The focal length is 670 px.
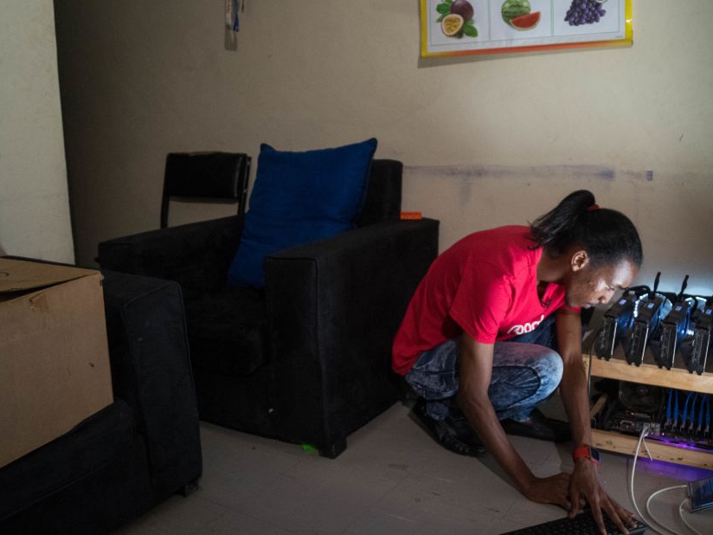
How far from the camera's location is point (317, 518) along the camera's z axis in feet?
5.29

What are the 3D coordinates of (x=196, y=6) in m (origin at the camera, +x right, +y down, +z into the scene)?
(-0.69, -1.12, 2.89)

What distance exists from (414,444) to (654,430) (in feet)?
2.19

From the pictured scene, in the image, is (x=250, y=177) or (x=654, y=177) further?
(x=250, y=177)

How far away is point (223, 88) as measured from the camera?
289 centimetres

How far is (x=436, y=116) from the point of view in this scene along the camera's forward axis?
2.37m

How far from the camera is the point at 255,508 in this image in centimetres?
166

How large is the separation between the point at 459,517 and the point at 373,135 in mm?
1457

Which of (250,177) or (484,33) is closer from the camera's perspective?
(484,33)

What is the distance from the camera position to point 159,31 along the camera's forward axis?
304 centimetres

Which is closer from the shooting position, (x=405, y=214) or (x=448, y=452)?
(x=448, y=452)

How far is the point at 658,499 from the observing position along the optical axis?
1.65 m

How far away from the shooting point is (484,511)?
63.6 inches

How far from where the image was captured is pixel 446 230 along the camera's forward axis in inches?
95.7

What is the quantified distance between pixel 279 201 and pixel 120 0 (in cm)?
157

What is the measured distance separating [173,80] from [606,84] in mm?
1907

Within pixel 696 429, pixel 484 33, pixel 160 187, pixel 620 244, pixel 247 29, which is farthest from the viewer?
pixel 160 187

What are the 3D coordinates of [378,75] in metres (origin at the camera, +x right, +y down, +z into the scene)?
(0.08, -0.71, 2.47)

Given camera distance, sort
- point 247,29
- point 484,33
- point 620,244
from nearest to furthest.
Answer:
1. point 620,244
2. point 484,33
3. point 247,29

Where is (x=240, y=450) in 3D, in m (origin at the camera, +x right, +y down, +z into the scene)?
(-0.34, 0.54, 1.97)

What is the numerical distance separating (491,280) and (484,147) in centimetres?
85

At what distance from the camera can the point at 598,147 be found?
2.10m

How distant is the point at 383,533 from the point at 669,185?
1.32 meters
